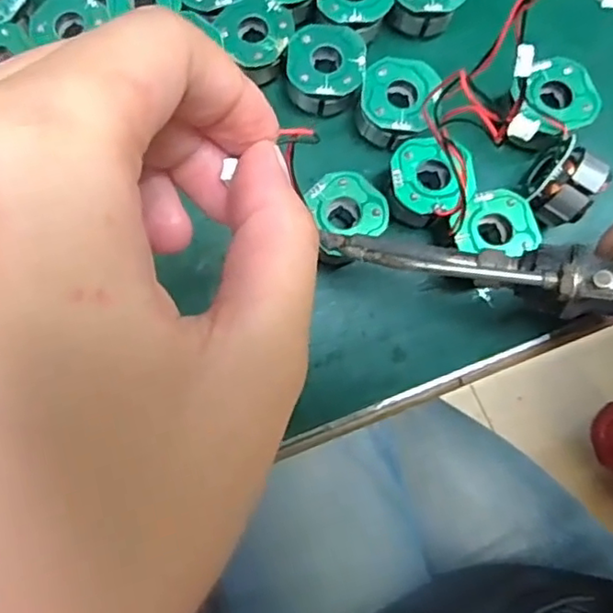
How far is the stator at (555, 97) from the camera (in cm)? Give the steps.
Opposite edges: (522, 104), (601, 104)
Real size ~ 3.2 cm
Size in the image = 601 - 522 = 79 px
Focal length ~ 590 px
Distance from the camera = focal length * real size / size in the image = 590 * 3.2 / 79 = 23.9 cm
